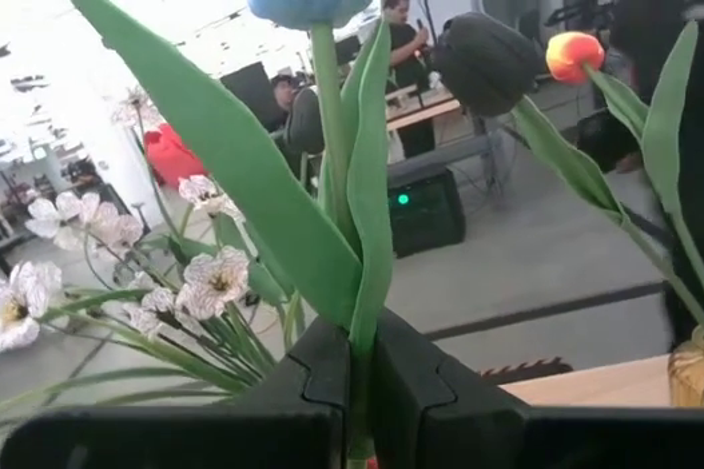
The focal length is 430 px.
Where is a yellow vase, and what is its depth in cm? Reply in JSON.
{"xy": [703, 366], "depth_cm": 25.1}
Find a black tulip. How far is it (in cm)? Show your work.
Position in the image: (489, 64)
Endpoints: (442, 34), (525, 93)
Span in pixels = √((525 − 442)² + (93 − 34)²) = 102 px
Actual span ≈ 4.5 cm
Depth = focal length × actual span ÷ span in pixels = 430 × 4.5 ÷ 102 = 19.0 cm
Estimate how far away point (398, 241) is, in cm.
288.5
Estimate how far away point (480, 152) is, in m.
2.831
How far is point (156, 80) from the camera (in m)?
0.087
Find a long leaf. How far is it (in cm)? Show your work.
Position in the image: (217, 124)
Endpoints: (206, 166), (259, 124)
Span in pixels = √((259 − 206)² + (166 − 124)²) = 68 px
Actual span ≈ 1.4 cm
Depth = focal length × actual span ÷ span in pixels = 430 × 1.4 ÷ 68 = 8.9 cm
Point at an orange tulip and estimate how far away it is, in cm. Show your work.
Position in the image: (575, 51)
Endpoints: (575, 32), (575, 83)
Span in pixels = 83 − 32 = 51 px
Actual span ≈ 3.5 cm
Depth = focal length × actual span ÷ span in pixels = 430 × 3.5 ÷ 51 = 29.5 cm
